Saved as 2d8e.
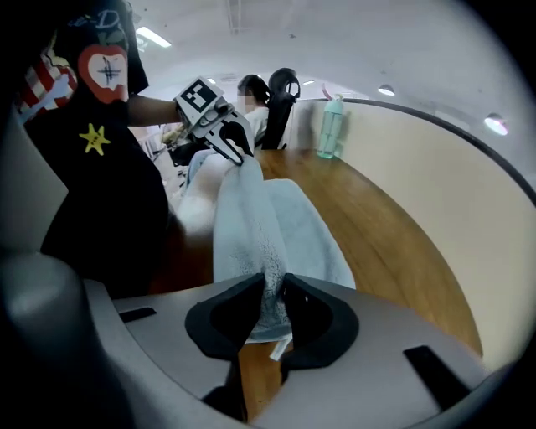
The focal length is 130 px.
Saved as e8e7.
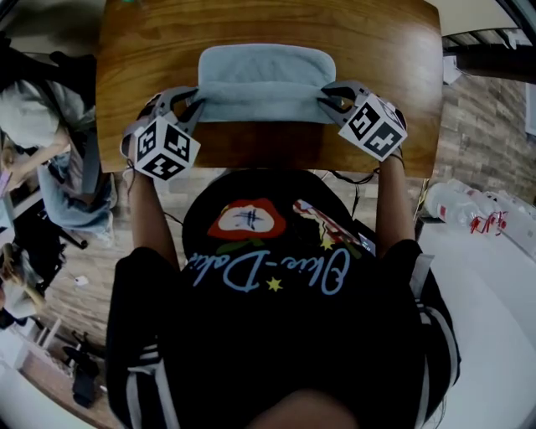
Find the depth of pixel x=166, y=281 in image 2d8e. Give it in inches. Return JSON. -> {"answer_in": 5.3}
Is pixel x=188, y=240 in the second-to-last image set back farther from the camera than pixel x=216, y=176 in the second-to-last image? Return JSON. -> {"answer": false}
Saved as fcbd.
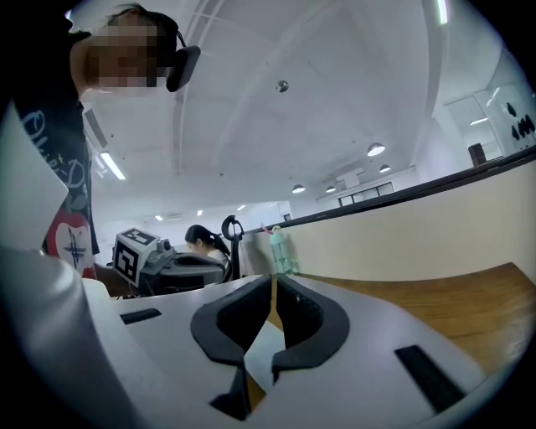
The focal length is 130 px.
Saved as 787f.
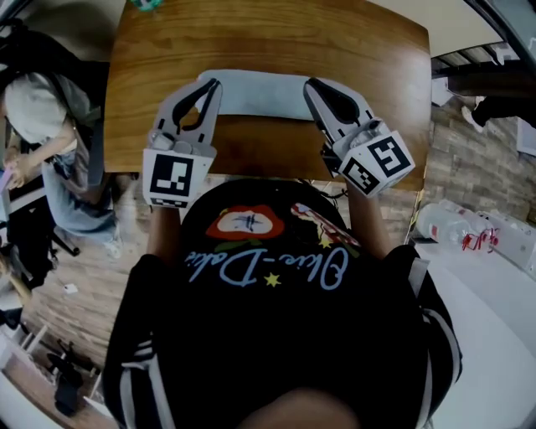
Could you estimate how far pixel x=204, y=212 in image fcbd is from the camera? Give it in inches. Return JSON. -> {"answer_in": 155.5}
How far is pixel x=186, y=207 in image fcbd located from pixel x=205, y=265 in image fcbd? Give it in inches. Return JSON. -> {"answer_in": 166.1}
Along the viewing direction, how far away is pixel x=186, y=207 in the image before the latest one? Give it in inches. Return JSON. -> {"answer_in": 136.6}
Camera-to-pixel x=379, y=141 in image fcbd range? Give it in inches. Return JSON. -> {"answer_in": 119.9}
